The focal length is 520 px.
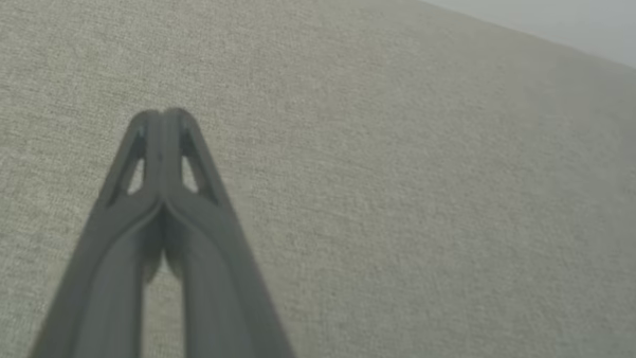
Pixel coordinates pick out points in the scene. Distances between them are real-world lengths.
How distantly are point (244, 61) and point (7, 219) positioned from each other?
169 mm

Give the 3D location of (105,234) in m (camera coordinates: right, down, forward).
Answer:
(-0.029, 0.008, 0.071)

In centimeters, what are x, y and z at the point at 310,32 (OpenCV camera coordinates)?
(-0.3, -10.3, 36.6)

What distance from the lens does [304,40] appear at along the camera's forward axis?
0.355m

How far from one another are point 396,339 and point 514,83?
26.5 cm

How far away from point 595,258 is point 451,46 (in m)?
0.193

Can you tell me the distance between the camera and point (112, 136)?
0.228 m

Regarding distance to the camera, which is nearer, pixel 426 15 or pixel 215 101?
pixel 215 101

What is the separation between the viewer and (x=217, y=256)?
0.237 feet

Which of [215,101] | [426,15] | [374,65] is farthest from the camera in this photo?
[426,15]

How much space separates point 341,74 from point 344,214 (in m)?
0.113

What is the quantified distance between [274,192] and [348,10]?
0.230m

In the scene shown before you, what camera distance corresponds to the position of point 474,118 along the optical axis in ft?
1.202

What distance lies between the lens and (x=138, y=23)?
291mm

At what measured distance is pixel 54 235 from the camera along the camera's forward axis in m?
0.190

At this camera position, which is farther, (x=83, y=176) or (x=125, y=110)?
(x=125, y=110)

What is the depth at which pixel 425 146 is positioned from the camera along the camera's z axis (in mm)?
323

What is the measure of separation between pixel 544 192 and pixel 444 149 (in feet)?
0.200

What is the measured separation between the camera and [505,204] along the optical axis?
1.045ft

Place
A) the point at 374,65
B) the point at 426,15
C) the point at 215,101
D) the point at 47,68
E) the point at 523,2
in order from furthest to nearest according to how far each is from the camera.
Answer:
the point at 523,2 > the point at 426,15 > the point at 374,65 > the point at 215,101 > the point at 47,68

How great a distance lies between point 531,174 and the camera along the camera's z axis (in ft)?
1.145

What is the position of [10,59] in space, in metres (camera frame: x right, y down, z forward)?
(-0.152, -0.057, 0.229)

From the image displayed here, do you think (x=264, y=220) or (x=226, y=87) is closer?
(x=264, y=220)
